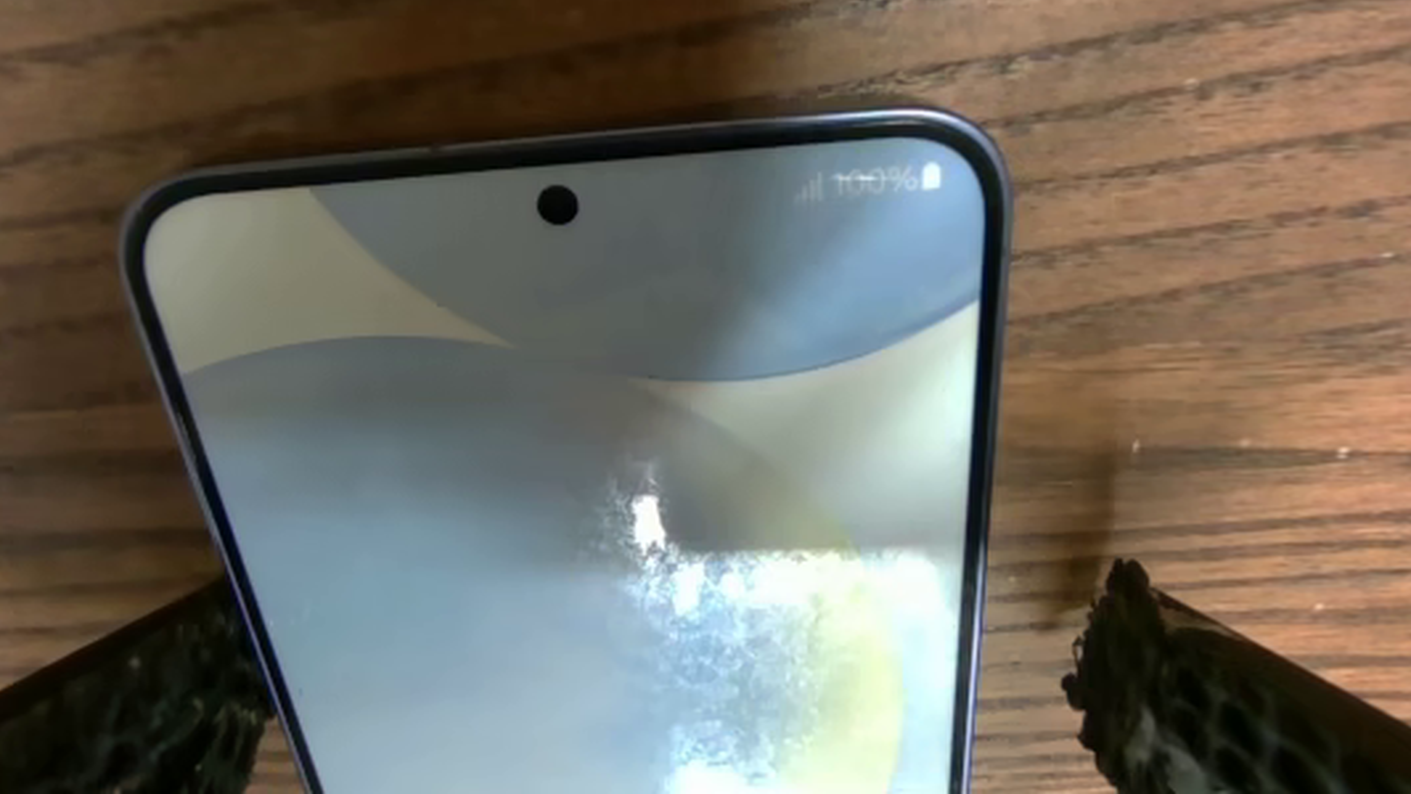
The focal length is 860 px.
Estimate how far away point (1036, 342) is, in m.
0.09
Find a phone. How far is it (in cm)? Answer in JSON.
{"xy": [575, 371], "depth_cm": 7.9}
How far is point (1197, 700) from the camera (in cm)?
7.8
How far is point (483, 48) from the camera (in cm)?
7.4
